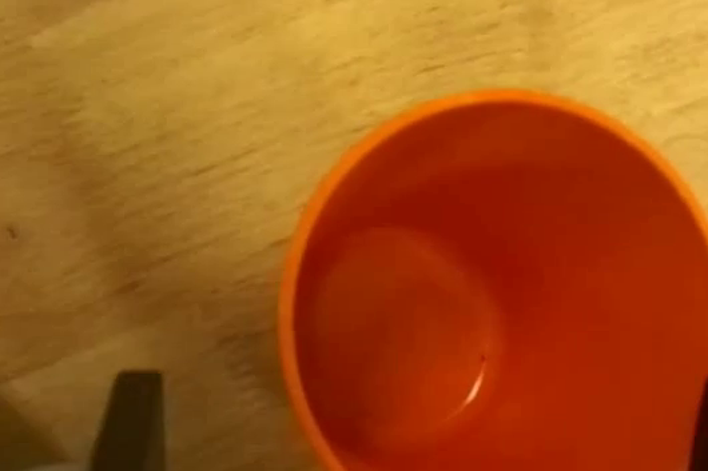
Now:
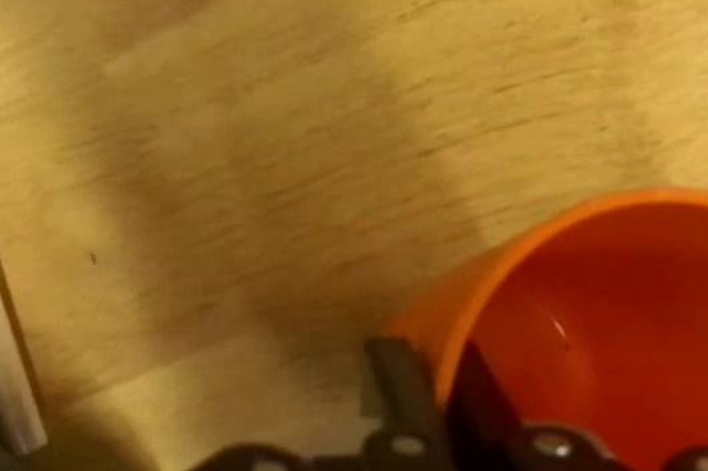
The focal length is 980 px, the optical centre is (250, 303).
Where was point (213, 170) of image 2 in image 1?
[140, 143]
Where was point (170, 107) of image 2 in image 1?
[96, 80]
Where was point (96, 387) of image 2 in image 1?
[13, 371]
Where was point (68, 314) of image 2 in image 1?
out of view
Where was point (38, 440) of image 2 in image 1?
out of view
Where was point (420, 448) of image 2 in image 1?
on the gripper
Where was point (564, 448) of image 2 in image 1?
on the gripper
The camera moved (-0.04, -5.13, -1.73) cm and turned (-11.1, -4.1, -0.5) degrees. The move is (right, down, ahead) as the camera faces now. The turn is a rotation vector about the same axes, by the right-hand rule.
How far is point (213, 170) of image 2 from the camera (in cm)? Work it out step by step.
Match in image 1: (140, 143)
Lens distortion: small
Without the rotation = (140, 143) rotated by (11.1, 4.1, 0.5) degrees = (209, -60)
Disparity in y = -60 - 170 = -230 px
Pixels from centre = -60 - 303 = -363 px
Depth = (focal length * move down - pixels from centre * move ahead) / disparity = (980 * (-5.13) - (-363) * (-1.73)) / (-230) = (-5027.4 - 627.99) / (-230) = -5655.39 / (-230) = 24.6 cm
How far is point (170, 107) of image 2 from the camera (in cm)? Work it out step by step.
Match in image 1: (96, 80)
Lens distortion: small
Without the rotation = (96, 80) rotated by (11.1, 4.1, 0.5) degrees = (163, -130)
Disparity in y = -130 - 107 = -237 px
Pixels from centre = -130 - 303 = -433 px
Depth = (focal length * move down - pixels from centre * move ahead) / disparity = (980 * (-5.13) - (-433) * (-1.73)) / (-237) = (-5027.4 - 749.09) / (-237) = -5776.49 / (-237) = 24.4 cm
